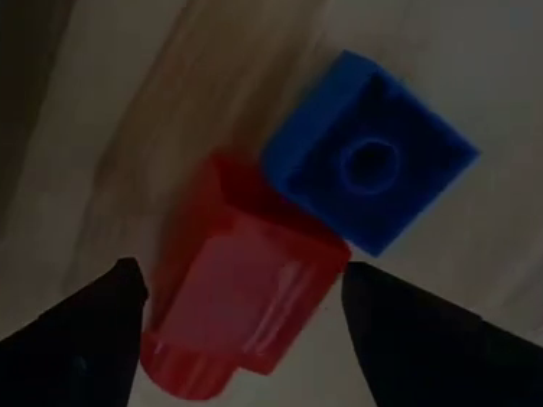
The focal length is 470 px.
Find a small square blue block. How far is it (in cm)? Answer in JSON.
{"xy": [364, 156], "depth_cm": 9.7}
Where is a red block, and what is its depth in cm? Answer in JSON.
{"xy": [253, 260], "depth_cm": 9.2}
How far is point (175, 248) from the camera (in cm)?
10.2
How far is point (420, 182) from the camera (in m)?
0.098
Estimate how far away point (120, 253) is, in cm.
12.8
